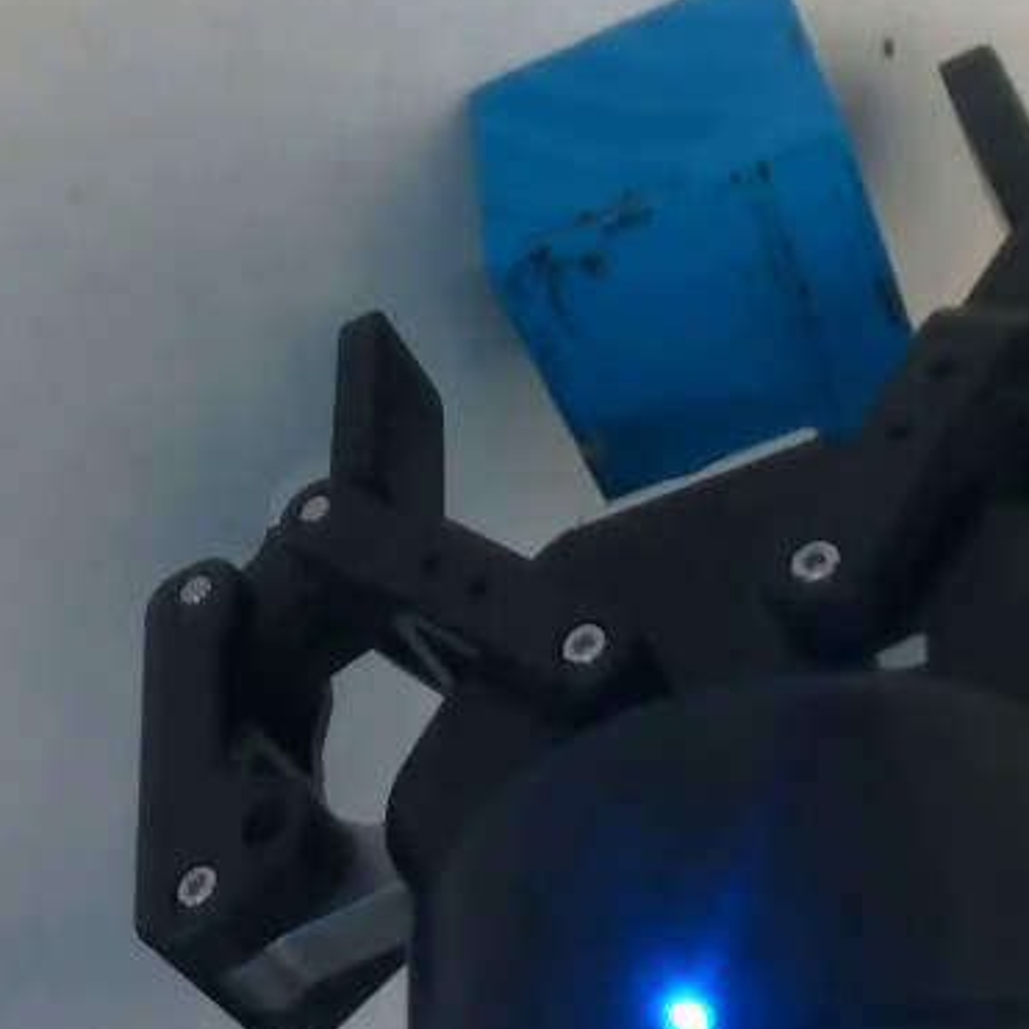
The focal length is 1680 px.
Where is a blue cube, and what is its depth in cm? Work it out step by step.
Pixel: (675, 220)
Edges: (508, 318), (858, 171)
Apparent size = sqrt((858 - 508)^2 + (318 - 171)^2) = 380 px
Physical size: about 4.8 cm
Distance from the camera = focal length * physical size / apparent size = 1680 * 4.8 / 380 = 21.2 cm
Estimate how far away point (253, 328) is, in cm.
28.4
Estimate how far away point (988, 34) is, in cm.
25.7
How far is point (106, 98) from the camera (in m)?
0.257
